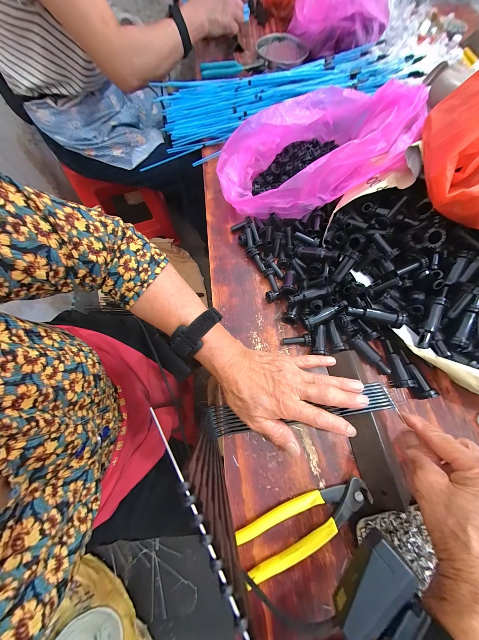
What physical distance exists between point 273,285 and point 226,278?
7.7cm

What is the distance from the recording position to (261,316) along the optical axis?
32.4 cm

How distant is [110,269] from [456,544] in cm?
37.6

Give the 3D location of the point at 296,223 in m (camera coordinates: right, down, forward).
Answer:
(0.092, -0.154, 0.339)

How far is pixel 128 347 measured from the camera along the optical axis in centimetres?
43.4

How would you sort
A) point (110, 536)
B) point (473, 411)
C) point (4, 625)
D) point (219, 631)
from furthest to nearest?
point (219, 631), point (110, 536), point (473, 411), point (4, 625)

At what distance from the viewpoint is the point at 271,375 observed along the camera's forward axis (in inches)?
10.10

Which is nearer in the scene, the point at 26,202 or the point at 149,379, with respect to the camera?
the point at 26,202

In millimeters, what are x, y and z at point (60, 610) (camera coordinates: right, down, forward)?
(-507, 825, 602)

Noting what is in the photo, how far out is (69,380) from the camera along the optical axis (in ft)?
0.678

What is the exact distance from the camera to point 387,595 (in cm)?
15.8

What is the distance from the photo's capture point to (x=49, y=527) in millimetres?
172

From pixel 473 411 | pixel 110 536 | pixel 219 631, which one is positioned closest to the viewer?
pixel 473 411

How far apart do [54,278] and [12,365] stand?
76mm

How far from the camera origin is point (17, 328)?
0.572 ft

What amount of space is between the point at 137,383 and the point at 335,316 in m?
0.391

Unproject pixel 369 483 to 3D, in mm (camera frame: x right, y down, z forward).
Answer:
(154, 193, 251)

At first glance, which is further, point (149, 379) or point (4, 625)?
point (149, 379)

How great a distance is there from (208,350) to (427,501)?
0.795 feet

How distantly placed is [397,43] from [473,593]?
1.016 m

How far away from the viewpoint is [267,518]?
237 mm

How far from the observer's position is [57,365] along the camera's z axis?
0.193 m

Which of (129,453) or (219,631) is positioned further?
(219,631)
